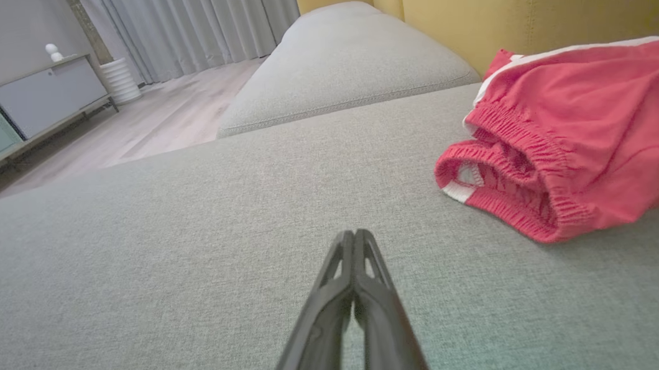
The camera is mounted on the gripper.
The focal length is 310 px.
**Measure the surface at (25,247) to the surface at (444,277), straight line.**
About 38.2 centimetres

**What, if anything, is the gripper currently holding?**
Nothing; it is empty.

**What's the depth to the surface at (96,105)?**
About 264.8 centimetres

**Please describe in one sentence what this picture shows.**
A gripper extends over a grey upholstered sofa on which a crumpled red garment with white trim lies, with a low cabinet, a white pot and grey curtains in the background.

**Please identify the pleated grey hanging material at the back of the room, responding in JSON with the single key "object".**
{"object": "curtain"}

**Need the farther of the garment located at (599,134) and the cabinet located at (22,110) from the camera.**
The cabinet

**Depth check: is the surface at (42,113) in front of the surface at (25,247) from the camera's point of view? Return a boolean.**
False

